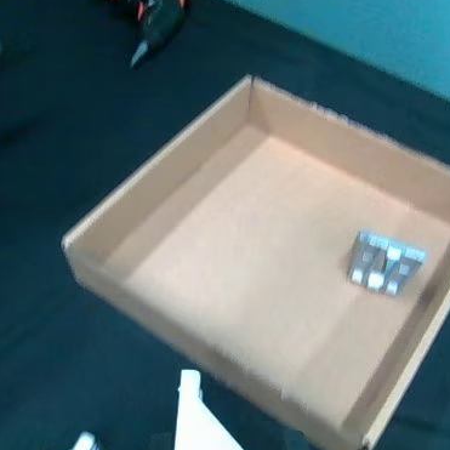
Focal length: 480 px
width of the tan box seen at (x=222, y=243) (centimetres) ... 20
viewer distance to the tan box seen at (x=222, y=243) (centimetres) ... 33
